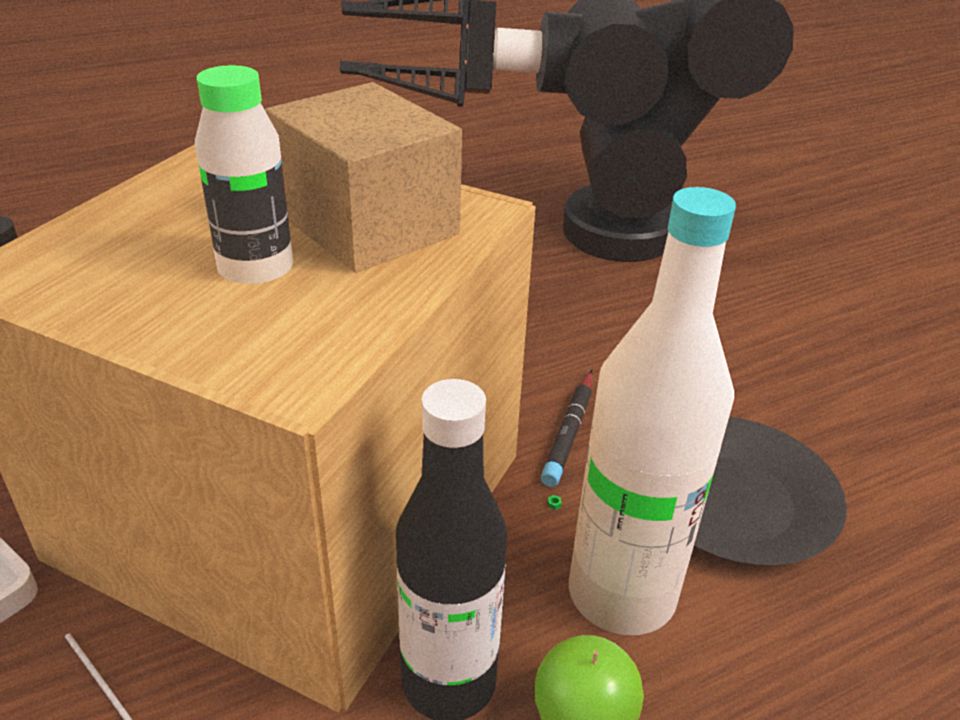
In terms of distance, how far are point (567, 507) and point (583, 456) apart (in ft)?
0.20

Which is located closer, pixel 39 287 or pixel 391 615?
pixel 39 287

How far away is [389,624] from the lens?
21.83 inches

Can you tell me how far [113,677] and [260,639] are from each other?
0.340 ft

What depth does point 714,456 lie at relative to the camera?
49.6cm

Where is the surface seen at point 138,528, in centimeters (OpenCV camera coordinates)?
(-20.2, 10.0, 51.4)

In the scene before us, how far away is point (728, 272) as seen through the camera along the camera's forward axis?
0.95 metres

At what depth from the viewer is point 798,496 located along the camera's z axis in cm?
67.6

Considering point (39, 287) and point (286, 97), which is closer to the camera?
point (39, 287)

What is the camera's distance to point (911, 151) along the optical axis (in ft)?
4.01

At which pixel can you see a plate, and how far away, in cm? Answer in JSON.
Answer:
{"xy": [769, 499], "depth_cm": 67.5}

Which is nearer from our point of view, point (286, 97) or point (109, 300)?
point (109, 300)

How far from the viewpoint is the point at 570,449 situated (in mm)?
708

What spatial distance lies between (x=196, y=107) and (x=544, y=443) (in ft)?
2.75

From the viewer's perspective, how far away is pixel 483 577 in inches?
17.74

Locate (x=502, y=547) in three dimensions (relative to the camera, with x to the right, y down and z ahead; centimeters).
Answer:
(1.2, 9.8, 45.6)

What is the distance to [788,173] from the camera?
115.3cm

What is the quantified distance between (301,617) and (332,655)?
31mm
